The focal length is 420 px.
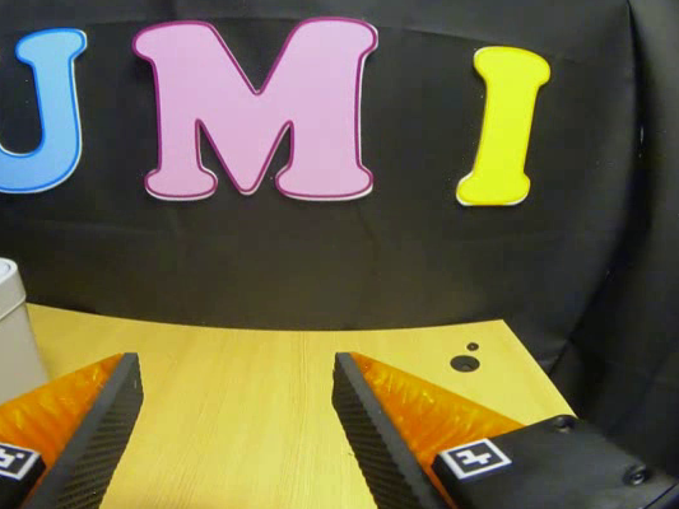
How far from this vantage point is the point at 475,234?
0.700 meters

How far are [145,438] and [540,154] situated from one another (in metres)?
0.800

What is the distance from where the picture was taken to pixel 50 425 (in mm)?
82

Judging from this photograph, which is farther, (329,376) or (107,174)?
(329,376)

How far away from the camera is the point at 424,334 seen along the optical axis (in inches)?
31.25

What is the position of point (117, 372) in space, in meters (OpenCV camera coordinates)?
(-0.072, 0.049, 0.120)

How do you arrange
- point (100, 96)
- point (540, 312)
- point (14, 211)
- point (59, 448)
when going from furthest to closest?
point (540, 312) > point (14, 211) > point (100, 96) > point (59, 448)

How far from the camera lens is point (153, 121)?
1.715 feet

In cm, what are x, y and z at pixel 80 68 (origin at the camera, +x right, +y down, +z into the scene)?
(-38.0, -31.8, 46.0)

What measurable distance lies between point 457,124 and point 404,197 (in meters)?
0.159

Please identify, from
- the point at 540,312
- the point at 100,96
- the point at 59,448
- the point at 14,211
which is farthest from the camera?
the point at 540,312

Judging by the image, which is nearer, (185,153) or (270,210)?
(185,153)

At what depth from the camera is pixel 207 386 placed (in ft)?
1.971

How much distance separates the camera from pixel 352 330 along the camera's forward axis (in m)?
0.778

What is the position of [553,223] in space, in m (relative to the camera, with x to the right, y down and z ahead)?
(0.427, -0.047, 0.720)

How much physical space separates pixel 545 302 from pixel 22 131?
1086mm

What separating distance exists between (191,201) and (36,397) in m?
0.544

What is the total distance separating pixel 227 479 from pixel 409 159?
0.572m

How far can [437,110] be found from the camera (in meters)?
0.581

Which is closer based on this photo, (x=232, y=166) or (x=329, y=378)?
(x=232, y=166)

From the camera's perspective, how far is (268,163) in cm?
57.8

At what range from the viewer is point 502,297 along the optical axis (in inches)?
30.84

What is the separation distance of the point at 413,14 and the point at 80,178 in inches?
24.08
